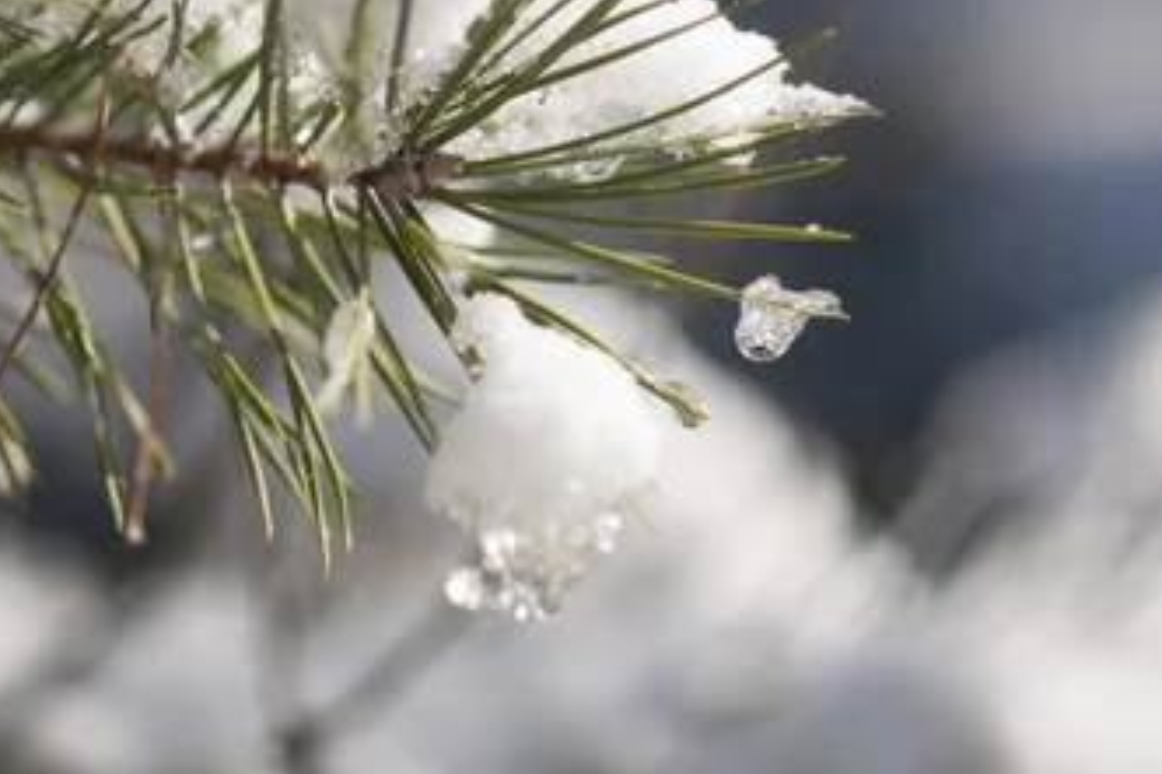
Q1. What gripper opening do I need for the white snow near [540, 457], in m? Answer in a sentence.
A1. The breadth of the white snow near [540, 457] is about 0.026m.

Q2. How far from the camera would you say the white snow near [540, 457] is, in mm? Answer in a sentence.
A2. The distance from the camera to the white snow near [540, 457] is 325mm.

